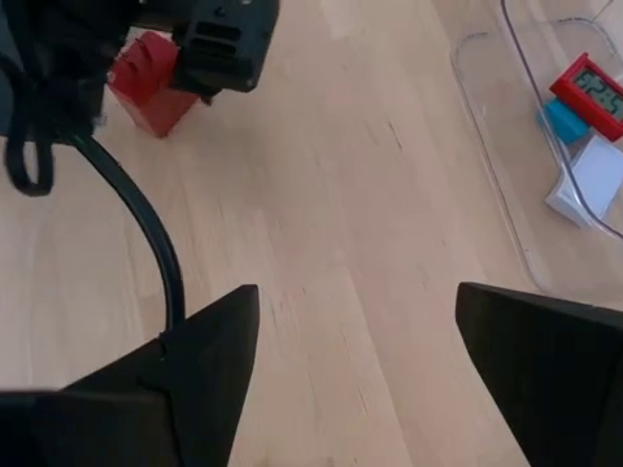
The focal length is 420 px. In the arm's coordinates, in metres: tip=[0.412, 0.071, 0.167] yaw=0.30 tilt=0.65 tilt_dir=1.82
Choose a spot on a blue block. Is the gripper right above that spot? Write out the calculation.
Blue block: at (569, 125)
Where the gripper would land: (328, 338)
Error right in the image: about 0.183 m
Error up in the image: about 0.158 m
Image right, in the arm's axes = (cos(yaw), sin(yaw)) = (cos(0.30), sin(0.30)) = (0.955, 0.296)
Image up, in the arm's axes = (-sin(yaw), cos(yaw)) = (-0.296, 0.955)
Move = error right * image right + error up * image up = 0.183 * (0.955, 0.296) + 0.158 * (-0.296, 0.955) = (0.128, 0.205) m
Target = tip + move = (0.412, 0.071) + (0.128, 0.205) = (0.540, 0.276) m
Length of the move = sqrt(0.128^2 + 0.205^2) = 0.242 m
Lined up (within 0.02 m)? 0.242 >= 0.02, so no
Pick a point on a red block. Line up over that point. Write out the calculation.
Red block: at (157, 104)
Where the gripper would land: (328, 338)
Error right in the image: about -0.115 m
Error up in the image: about 0.146 m
Image right, in the arm's axes = (cos(yaw), sin(yaw)) = (cos(0.30), sin(0.30)) = (0.955, 0.296)
Image up, in the arm's axes = (-sin(yaw), cos(yaw)) = (-0.296, 0.955)
Move = error right * image right + error up * image up = -0.115 * (0.955, 0.296) + 0.146 * (-0.296, 0.955) = (-0.153, 0.105) m
Target = tip + move = (0.412, 0.071) + (-0.153, 0.105) = (0.259, 0.176) m
Length of the move = sqrt((-0.153)^2 + 0.105^2) = 0.186 m
Lined up before the move (within 0.02 m)? 0.186 >= 0.02, so no
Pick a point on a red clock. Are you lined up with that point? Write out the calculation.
Red clock: at (601, 101)
Where the gripper would land: (328, 338)
Error right in the image: about 0.200 m
Error up in the image: about 0.169 m
Image right, in the arm's axes = (cos(yaw), sin(yaw)) = (cos(0.30), sin(0.30)) = (0.955, 0.296)
Image up, in the arm's axes = (-sin(yaw), cos(yaw)) = (-0.296, 0.955)
Move = error right * image right + error up * image up = 0.200 * (0.955, 0.296) + 0.169 * (-0.296, 0.955) = (0.141, 0.221) m
Target = tip + move = (0.412, 0.071) + (0.141, 0.221) = (0.553, 0.292) m
Length of the move = sqrt(0.141^2 + 0.221^2) = 0.262 m
Lined up (within 0.02 m)? 0.262 >= 0.02, so no
